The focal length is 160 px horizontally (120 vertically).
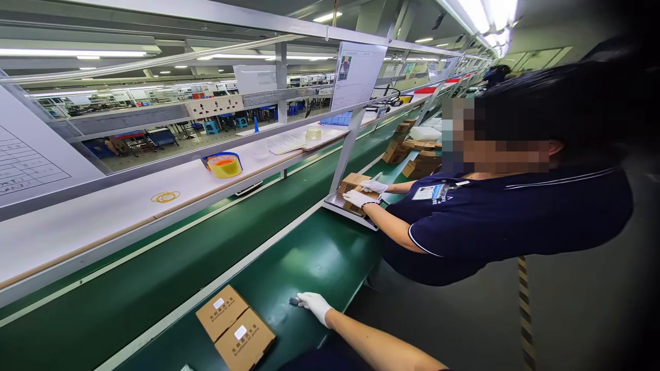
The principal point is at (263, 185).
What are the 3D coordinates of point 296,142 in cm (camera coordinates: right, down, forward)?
(13.3, -23.2, 66.3)

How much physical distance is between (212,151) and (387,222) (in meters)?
0.66

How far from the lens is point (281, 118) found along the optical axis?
0.99 meters

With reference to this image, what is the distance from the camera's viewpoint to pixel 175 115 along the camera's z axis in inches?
17.06

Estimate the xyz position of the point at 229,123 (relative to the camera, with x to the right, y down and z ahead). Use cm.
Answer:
(-118.2, -279.1, 553.7)

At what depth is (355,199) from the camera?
77.3cm

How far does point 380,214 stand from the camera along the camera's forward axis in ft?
2.03

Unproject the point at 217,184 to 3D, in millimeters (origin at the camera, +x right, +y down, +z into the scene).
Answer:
(-150, -4, 521)

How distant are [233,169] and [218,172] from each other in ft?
0.15

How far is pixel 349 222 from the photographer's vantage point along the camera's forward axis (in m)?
0.92

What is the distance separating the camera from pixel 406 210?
1.904 ft

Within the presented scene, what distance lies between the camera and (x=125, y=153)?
4442 millimetres

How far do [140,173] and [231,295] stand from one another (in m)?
0.61

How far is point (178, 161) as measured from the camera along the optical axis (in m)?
0.28

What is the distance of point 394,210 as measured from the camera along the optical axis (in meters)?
0.65
